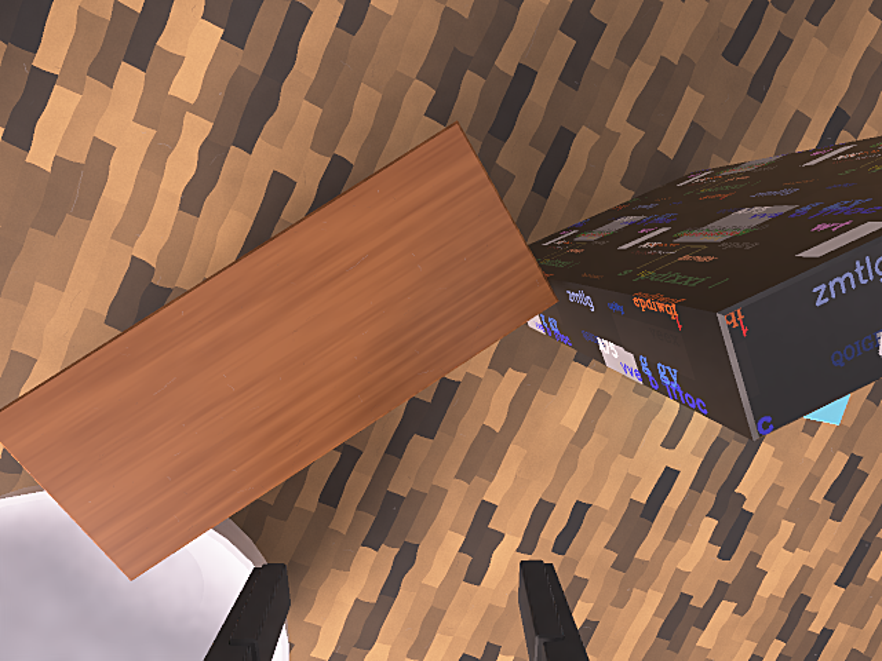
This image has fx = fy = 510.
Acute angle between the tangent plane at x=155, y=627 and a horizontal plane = 0°
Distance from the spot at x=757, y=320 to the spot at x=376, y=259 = 3.8 inches
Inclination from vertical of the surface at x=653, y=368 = 0°
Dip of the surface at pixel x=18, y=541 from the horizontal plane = 41°
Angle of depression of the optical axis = 76°
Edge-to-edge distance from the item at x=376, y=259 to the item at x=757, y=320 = 0.2 inches
